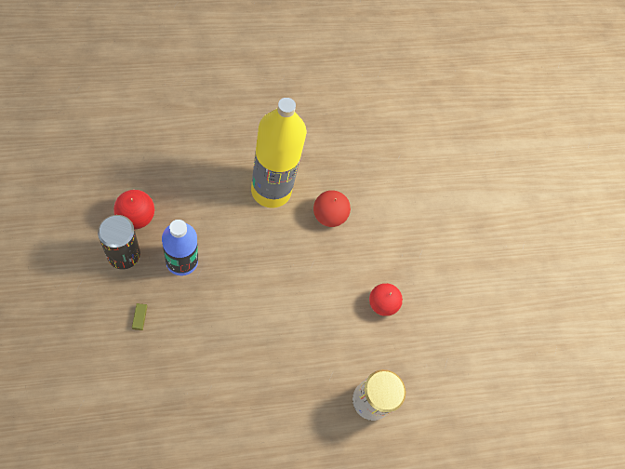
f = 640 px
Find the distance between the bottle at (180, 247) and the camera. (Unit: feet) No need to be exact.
about 4 ft
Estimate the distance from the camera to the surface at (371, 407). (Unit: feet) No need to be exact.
about 4 ft
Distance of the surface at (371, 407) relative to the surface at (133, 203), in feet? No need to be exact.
about 2 ft
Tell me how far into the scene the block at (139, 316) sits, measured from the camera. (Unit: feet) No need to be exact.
about 4 ft
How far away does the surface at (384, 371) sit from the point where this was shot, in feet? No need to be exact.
about 4 ft
